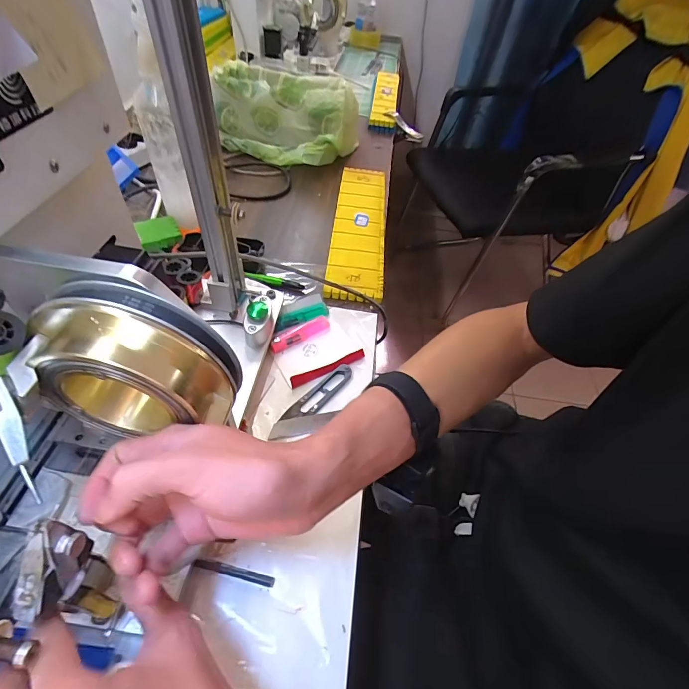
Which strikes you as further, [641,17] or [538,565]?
[641,17]

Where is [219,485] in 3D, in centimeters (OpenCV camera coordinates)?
(-6.2, 7.0, 18.6)

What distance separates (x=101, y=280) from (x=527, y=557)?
369mm

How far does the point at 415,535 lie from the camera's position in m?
0.401

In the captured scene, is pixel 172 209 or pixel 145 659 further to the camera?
pixel 172 209

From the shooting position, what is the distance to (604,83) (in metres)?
0.962

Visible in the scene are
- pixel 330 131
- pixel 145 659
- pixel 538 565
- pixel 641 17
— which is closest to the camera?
pixel 145 659

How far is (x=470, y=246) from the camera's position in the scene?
1.569 meters

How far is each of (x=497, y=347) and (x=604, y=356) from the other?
8.9 centimetres

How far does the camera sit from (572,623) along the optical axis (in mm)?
263

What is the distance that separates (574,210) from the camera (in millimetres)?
1012

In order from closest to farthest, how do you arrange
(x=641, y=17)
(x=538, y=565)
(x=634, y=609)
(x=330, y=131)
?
(x=634, y=609) → (x=538, y=565) → (x=330, y=131) → (x=641, y=17)

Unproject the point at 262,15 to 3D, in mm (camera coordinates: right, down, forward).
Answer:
(-221, -882, 1006)

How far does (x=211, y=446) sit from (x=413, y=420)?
13.6 centimetres

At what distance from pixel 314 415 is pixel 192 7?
0.341 m

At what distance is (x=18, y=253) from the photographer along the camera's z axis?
0.208 meters

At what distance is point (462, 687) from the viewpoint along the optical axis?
0.338 metres

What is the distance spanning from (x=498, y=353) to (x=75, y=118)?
37.5 centimetres

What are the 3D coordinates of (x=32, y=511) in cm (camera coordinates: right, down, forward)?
(-22.5, 12.0, 27.1)

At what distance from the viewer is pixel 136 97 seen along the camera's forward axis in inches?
17.72

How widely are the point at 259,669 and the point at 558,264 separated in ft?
4.202

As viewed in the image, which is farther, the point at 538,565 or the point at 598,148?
the point at 598,148

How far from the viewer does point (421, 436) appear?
0.873 ft
